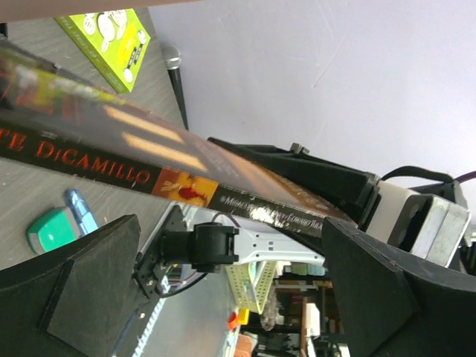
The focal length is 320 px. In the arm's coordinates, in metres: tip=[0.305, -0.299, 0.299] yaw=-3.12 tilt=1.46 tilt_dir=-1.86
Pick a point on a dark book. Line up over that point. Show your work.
Dark book: at (7, 107)
Going straight down, the gripper lands at: (227, 218)
Error right in the picture: about -0.082 m
Error up in the picture: about 0.018 m
Picture right, in the arm's axes = (cos(yaw), sin(yaw)) = (cos(-3.12), sin(-3.12)) = (-1.000, -0.022)
Picture up, in the arm's axes = (-sin(yaw), cos(yaw)) = (0.022, -1.000)
Move = error right * picture right + error up * picture up = -0.082 * (-1.000, -0.022) + 0.018 * (0.022, -1.000) = (0.082, -0.016) m
New position = tip + move = (0.305, -0.299) + (0.082, -0.016) = (0.387, -0.315) m
Length of the move = sqrt(0.082^2 + (-0.016)^2) = 0.084 m
Lined up before the move (within 0.02 m)? 0.084 >= 0.02, so no
